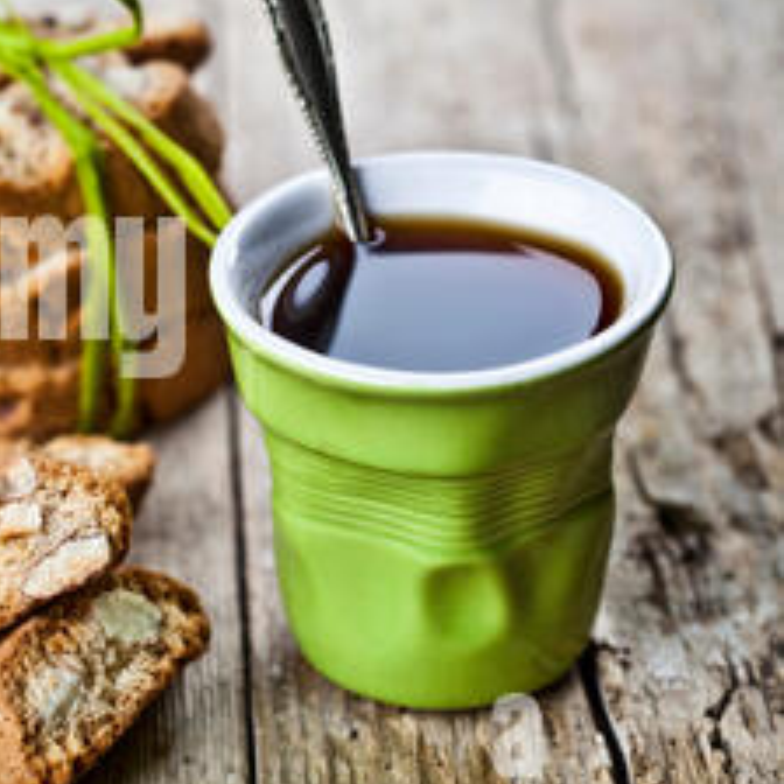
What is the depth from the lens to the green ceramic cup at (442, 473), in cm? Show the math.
Edges: (442, 153), (442, 709)
Physical size parallel to the image plane ≈ 8.5 cm
Apparent size = 709 - 153 = 556 px
Focal length ≈ 5030 px
Depth = focal length * physical size / apparent size = 5030 * 8.5 / 556 = 76.9 cm
